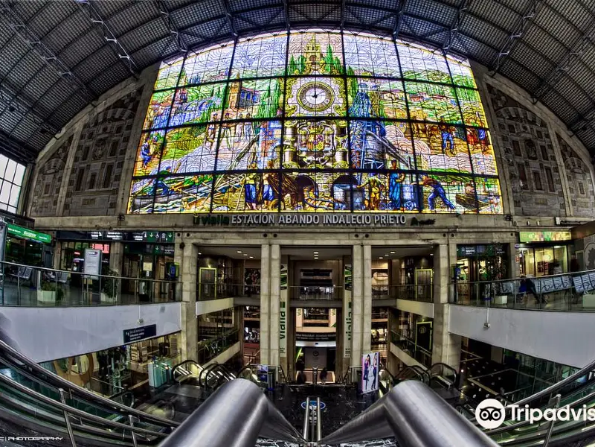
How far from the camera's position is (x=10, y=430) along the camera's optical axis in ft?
9.09

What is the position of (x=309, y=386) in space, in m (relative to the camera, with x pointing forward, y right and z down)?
(18.03, 0.67, 8.60)

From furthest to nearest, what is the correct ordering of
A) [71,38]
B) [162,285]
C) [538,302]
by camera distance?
[71,38]
[162,285]
[538,302]

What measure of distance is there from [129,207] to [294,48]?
17.5m

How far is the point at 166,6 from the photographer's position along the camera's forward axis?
2440 centimetres

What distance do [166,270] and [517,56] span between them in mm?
30171

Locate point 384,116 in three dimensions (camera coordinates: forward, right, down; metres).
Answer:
(24.50, 6.35, -7.73)

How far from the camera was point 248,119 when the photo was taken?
81.9 ft

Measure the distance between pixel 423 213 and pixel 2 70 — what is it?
95.0ft

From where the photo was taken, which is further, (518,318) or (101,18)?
(101,18)

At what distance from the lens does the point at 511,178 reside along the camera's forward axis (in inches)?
951

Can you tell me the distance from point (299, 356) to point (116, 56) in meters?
27.5

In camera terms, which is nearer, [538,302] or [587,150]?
[538,302]

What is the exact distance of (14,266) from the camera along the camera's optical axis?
10.4m

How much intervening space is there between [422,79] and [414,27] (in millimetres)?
4405

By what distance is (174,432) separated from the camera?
3.29 ft

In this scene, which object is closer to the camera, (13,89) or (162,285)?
(162,285)

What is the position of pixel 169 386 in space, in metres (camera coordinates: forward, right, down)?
(16.32, -6.01, 7.69)

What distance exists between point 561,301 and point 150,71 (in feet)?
101

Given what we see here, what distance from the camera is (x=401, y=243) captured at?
863 inches

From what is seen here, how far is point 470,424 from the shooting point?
1.02 metres

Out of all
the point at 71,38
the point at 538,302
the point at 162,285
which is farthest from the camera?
the point at 71,38

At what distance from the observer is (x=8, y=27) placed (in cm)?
2101
